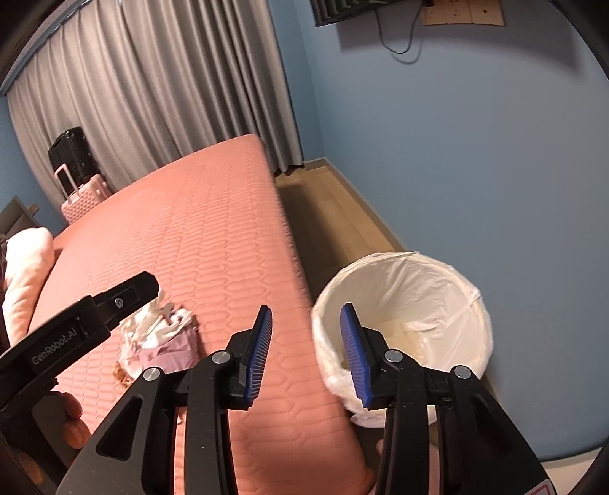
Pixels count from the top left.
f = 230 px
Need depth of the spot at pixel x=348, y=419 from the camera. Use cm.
24.8 centimetres

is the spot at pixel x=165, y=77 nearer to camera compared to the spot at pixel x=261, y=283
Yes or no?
no

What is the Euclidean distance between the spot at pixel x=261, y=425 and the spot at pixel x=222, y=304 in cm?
20.3 centimetres

